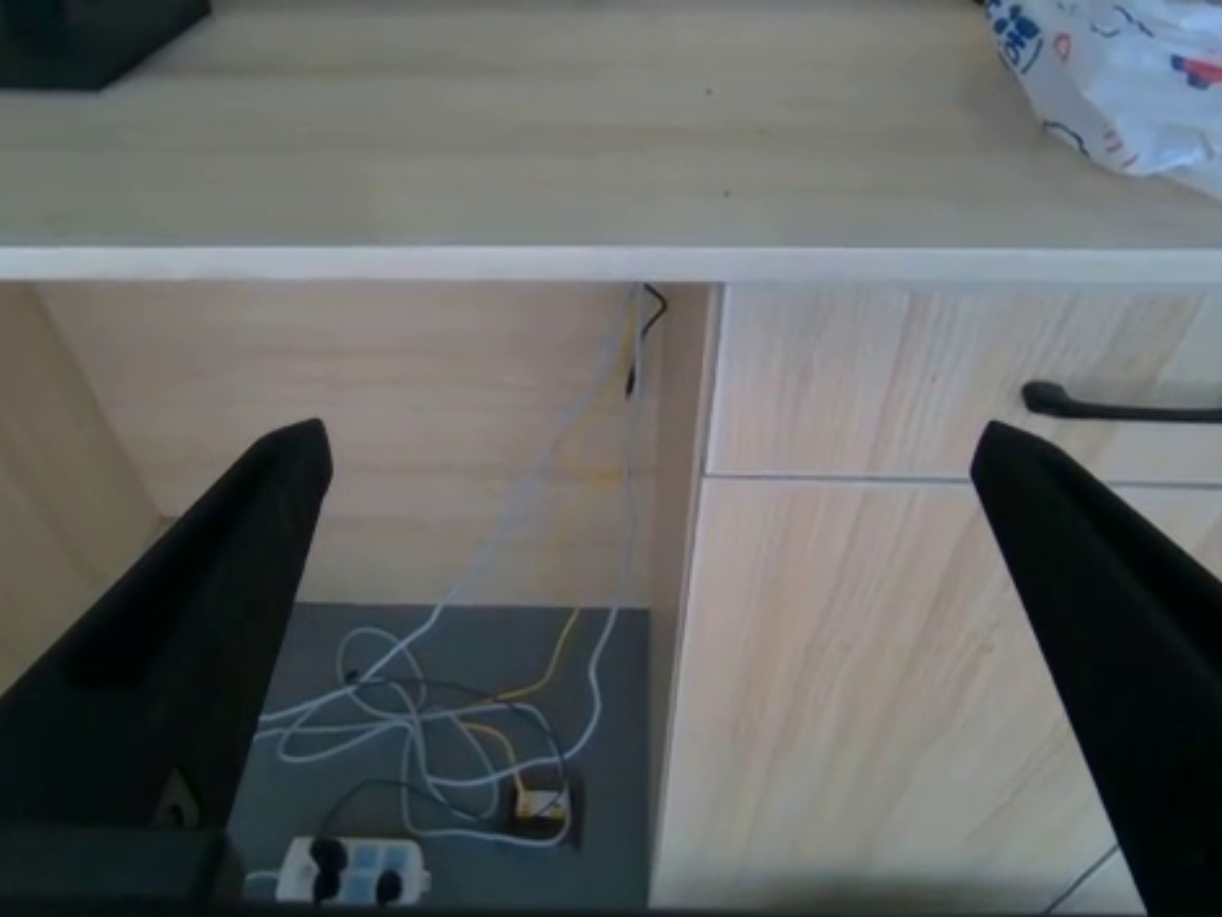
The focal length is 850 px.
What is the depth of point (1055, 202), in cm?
40.4
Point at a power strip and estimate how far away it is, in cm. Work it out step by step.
Position in the image: (347, 869)
Edge pixels: (280, 871), (427, 871)
Span in pixels = 427 - 280 = 147 px
Actual span: about 18.8 cm
Depth = focal length * actual span / span in pixels = 850 * 18.8 / 147 = 108.7 cm
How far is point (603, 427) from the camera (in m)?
1.061
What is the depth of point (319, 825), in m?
1.166
